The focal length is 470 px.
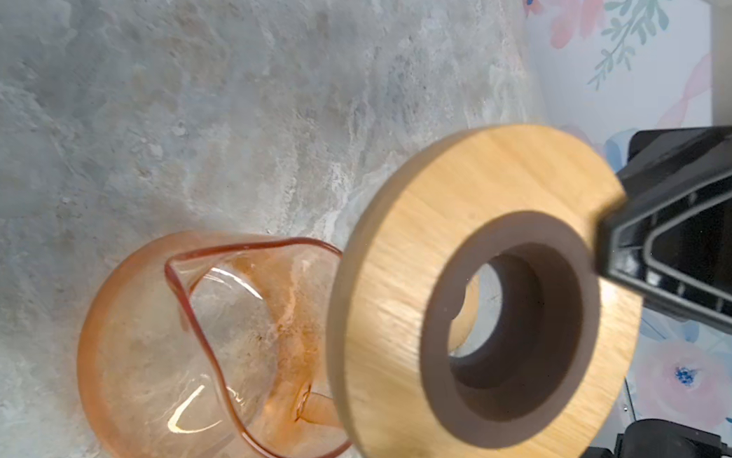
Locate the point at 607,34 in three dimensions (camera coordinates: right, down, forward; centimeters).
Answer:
(30.7, -22.7, 59.4)

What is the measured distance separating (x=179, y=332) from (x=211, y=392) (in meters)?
0.031

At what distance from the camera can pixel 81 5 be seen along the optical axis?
0.222 metres

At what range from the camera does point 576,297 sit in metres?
0.131

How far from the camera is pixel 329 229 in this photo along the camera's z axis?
30.1cm

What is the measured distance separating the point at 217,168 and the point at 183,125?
0.024 metres

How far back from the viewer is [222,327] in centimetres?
23.6

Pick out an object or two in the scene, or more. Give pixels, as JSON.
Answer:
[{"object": "orange glass pitcher", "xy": [203, 361]}]

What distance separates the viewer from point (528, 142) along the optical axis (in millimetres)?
119

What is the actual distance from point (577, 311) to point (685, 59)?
0.561m

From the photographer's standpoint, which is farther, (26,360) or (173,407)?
(173,407)

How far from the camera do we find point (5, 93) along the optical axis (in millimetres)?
195

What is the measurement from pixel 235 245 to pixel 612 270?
0.176m

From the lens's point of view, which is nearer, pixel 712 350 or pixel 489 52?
pixel 489 52

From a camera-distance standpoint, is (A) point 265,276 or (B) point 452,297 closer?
(B) point 452,297

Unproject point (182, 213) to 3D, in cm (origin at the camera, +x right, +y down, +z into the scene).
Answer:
(-8.7, -0.6, 23.4)

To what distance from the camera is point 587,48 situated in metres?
0.612

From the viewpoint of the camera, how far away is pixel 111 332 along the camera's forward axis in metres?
0.200
